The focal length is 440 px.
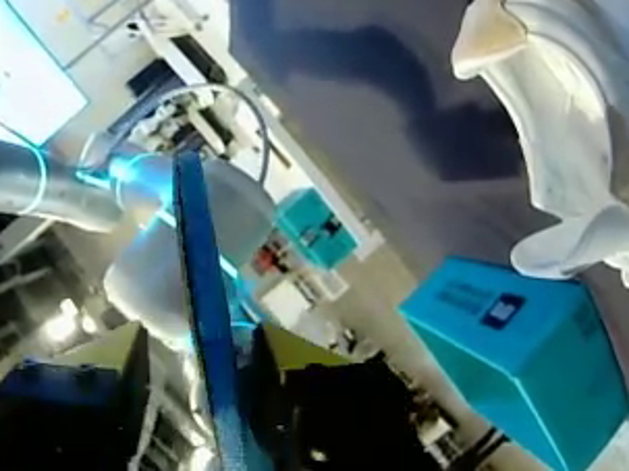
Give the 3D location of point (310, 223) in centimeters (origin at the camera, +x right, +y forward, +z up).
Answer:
(-1.5, 162.5, 4.5)

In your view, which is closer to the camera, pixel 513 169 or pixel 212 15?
pixel 513 169

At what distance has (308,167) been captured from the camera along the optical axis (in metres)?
1.567

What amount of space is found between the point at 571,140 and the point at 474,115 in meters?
0.189

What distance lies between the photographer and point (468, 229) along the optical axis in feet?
2.155

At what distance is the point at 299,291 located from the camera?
8789 mm

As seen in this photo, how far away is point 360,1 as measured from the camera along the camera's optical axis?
1.427 ft

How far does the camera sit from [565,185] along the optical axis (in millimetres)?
257

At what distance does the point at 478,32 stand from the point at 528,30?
0.028 meters

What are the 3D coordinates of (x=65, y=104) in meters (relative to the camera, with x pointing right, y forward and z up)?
(-1.118, 1.692, 0.578)

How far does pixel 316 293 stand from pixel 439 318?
7.982 m

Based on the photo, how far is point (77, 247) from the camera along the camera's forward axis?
7.029m

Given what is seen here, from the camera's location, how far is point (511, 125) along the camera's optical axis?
0.400 m

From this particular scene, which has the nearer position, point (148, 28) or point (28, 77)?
point (28, 77)

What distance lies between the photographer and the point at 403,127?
594 mm

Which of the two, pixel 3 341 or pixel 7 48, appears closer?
pixel 7 48

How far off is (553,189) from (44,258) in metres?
8.099
